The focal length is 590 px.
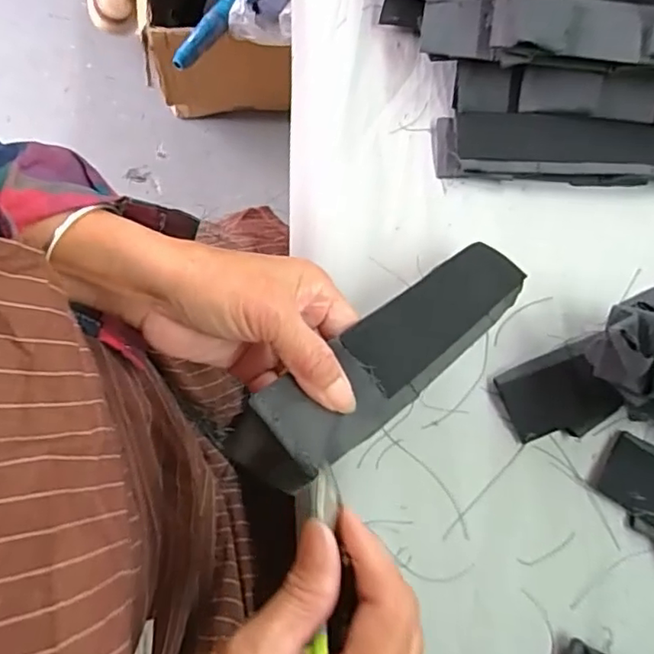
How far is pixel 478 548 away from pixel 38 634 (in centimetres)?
26.5

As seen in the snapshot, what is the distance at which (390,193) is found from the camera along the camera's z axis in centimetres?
41.9

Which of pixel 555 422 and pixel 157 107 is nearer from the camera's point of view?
pixel 555 422

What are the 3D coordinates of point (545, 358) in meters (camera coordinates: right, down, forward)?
(0.142, 0.019, 0.399)

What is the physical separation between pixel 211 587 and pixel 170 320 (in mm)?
222

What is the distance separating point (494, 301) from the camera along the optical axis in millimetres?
355

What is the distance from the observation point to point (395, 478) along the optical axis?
38.2 cm

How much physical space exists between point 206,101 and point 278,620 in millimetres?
1075

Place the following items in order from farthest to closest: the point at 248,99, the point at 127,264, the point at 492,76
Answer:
the point at 248,99
the point at 492,76
the point at 127,264

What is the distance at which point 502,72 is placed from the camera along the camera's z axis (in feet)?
1.345

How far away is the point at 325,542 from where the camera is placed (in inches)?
9.59

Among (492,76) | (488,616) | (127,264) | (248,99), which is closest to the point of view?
(127,264)

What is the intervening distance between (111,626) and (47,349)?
0.102 meters

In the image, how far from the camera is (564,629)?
37.4cm

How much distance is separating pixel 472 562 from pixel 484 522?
0.94 inches

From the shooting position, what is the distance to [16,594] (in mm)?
186

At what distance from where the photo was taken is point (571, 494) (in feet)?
1.285

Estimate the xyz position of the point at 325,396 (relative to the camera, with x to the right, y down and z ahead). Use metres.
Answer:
(-0.001, 0.031, 0.274)

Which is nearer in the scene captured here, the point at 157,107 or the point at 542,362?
the point at 542,362

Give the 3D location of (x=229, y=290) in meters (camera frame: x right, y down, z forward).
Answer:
(-0.044, -0.017, 0.260)

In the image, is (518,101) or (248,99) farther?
(248,99)

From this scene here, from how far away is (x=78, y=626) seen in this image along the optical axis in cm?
20.2

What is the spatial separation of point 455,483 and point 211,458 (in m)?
0.182
